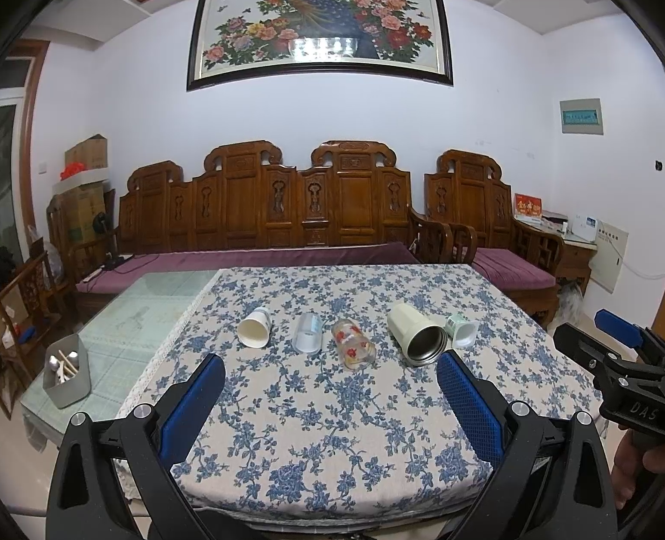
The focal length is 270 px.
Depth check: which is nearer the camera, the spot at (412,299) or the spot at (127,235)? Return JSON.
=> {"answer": "spot at (412,299)"}
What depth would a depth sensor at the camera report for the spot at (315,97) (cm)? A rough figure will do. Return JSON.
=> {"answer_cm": 140}
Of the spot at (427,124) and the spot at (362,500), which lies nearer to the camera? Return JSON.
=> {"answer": "spot at (362,500)"}
